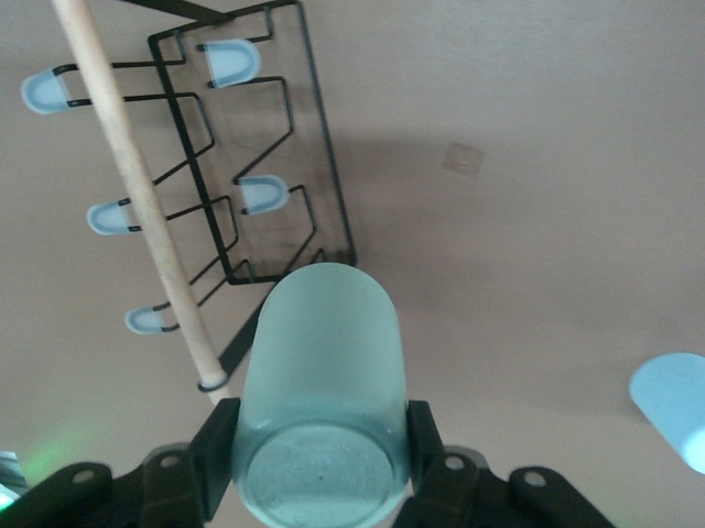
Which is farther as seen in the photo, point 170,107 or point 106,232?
point 170,107

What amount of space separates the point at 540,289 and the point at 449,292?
8.1cm

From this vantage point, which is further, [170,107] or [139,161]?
[170,107]

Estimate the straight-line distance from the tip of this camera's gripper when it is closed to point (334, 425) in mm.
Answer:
43

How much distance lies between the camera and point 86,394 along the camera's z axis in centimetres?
53.8

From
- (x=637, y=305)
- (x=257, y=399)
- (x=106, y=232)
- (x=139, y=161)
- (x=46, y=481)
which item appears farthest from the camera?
(x=637, y=305)

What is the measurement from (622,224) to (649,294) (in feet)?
0.238

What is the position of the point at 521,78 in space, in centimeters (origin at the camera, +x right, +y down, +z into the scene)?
(12.6, -14.2, 32.1)

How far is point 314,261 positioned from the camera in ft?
1.331

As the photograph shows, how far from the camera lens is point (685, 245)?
35.1 cm

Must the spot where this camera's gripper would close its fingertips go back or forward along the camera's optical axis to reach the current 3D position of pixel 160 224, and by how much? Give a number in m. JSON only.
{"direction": "forward", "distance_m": 0.059}

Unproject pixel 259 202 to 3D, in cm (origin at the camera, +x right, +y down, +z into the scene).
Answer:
(-5.3, -3.5, 23.4)

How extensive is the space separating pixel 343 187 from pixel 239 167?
9.6 cm

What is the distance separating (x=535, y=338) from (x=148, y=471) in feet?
1.232

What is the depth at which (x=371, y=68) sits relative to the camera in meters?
0.334

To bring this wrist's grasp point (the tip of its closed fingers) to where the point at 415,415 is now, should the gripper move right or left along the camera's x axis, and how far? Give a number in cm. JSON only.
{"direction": "right", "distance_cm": 3.1}

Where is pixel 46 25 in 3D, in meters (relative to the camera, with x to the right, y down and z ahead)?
(-0.261, -0.203, 0.358)

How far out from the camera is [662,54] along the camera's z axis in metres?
0.301

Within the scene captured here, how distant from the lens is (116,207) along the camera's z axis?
9.80 inches

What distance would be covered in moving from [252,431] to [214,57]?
0.581ft

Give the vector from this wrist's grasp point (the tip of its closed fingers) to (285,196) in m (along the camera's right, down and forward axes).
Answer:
(-0.027, -0.097, 0.067)

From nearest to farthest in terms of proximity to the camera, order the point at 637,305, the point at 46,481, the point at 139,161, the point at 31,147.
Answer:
the point at 46,481 → the point at 139,161 → the point at 637,305 → the point at 31,147

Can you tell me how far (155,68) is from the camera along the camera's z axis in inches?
14.12

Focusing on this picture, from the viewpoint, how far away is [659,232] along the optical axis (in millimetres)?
350

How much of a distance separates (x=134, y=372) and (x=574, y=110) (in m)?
0.532

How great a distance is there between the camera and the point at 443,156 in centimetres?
35.3

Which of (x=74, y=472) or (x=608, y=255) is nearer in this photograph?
(x=74, y=472)
